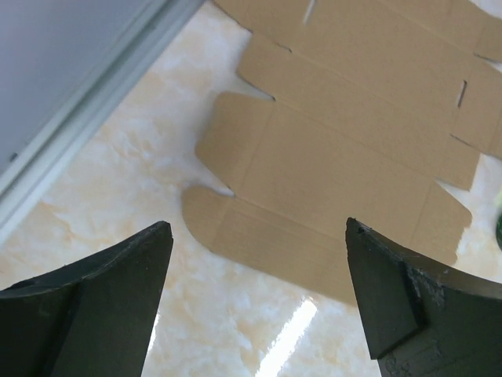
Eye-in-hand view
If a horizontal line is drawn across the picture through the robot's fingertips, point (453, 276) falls below it.
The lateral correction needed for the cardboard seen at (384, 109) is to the right.
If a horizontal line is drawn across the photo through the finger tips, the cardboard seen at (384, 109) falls above it.
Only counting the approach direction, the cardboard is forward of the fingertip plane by 16.6 cm.
